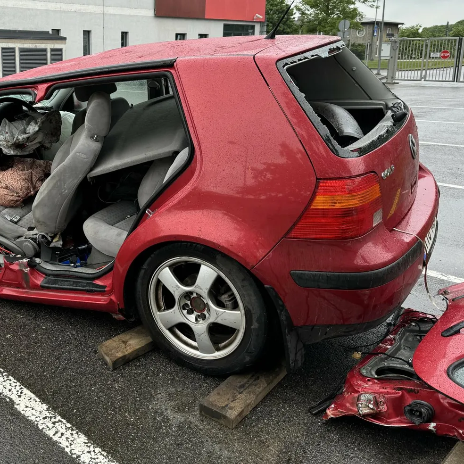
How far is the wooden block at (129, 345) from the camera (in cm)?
323.6
